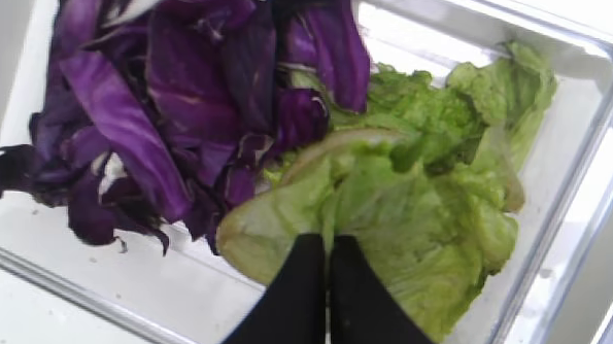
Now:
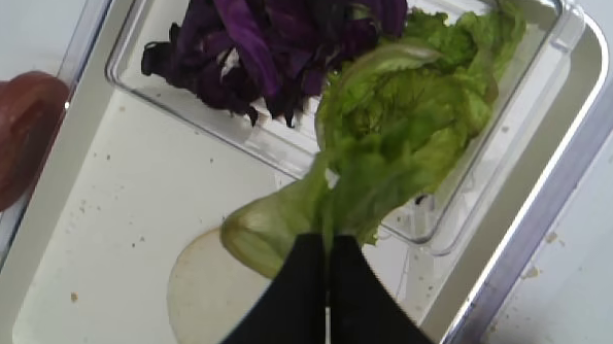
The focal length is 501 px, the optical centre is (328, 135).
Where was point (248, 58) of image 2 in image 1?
[136, 164]
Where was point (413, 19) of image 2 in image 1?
[381, 81]
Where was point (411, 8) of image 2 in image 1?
[377, 65]
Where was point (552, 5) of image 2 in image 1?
[605, 56]
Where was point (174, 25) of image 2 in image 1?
[36, 116]
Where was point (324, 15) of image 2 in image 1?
[243, 90]
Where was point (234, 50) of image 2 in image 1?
[114, 155]
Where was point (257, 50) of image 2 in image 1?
[148, 152]
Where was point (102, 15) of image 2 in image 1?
out of view
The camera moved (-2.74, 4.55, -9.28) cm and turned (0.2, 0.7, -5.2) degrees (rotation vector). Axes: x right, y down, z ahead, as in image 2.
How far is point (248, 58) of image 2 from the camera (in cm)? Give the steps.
In image 1: (136, 164)
Lens distortion: small
With the camera's turn undone = (136, 164) rotated by (-0.2, -0.7, 5.2) degrees = (127, 148)
Disparity in x = 127 − 248 = -121 px
Pixels from centre = 127 − 328 = -201 px
Depth = (focal length × move right − pixels from centre × move ahead) ÷ disparity = (501 × (-2.74) − (-201) × (-9.28)) ÷ (-121) = (-1372.74 − 1865.28) ÷ (-121) = -3238.02 ÷ (-121) = 26.8 cm
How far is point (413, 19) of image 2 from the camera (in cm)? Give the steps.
In image 1: (381, 81)
Lens distortion: small
With the camera's turn undone = (381, 81) rotated by (-0.2, -0.7, 5.2) degrees = (379, 88)
Disparity in y = 88 − 19 = 69 px
Pixels from centre = 88 − 135 = -47 px
Depth = (focal length × move down − pixels from centre × move ahead) ÷ disparity = (501 × 4.55 − (-47) × (-9.28)) ÷ 69 = (2279.55 − 436.16) ÷ 69 = 1843.39 ÷ 69 = 26.7 cm
